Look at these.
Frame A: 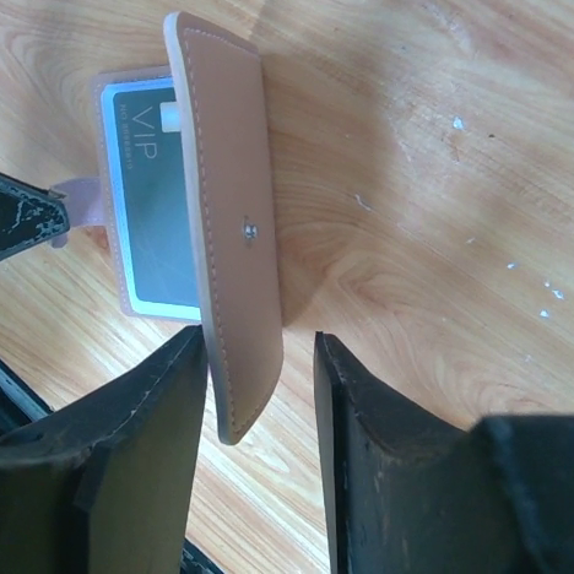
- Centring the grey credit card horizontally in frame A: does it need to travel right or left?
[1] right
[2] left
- [1] right
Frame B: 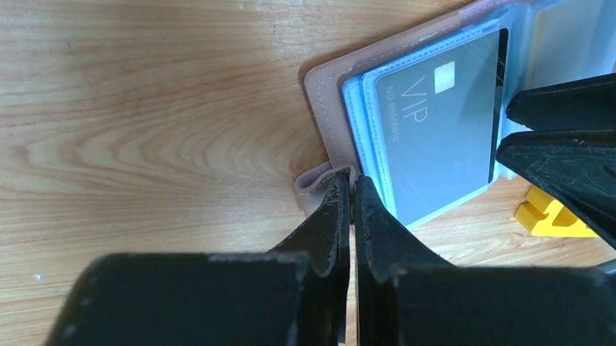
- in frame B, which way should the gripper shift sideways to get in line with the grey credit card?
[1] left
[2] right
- [2] right
